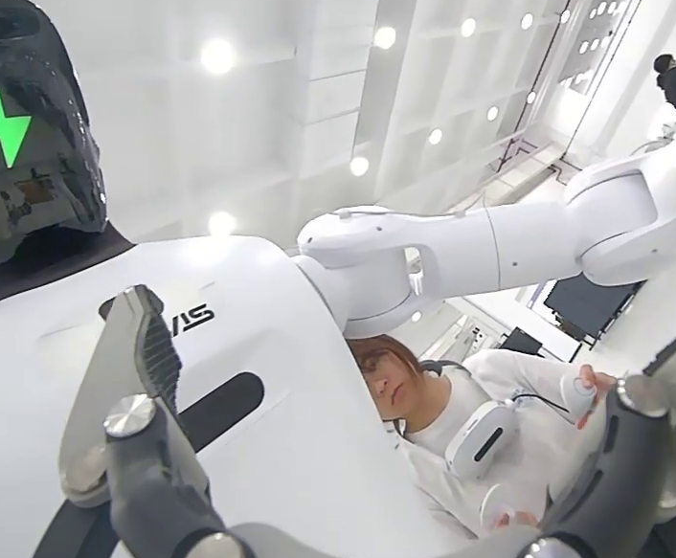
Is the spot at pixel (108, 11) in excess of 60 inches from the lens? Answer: yes
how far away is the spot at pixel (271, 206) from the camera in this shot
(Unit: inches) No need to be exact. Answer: 193 inches
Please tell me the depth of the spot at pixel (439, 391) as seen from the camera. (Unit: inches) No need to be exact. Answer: 35 inches
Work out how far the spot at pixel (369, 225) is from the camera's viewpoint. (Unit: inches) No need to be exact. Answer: 18 inches
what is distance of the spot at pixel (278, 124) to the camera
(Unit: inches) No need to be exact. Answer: 176 inches
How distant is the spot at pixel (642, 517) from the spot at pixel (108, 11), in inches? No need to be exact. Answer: 160 inches
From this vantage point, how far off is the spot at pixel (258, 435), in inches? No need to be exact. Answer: 11 inches
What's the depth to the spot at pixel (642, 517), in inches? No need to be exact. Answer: 2 inches
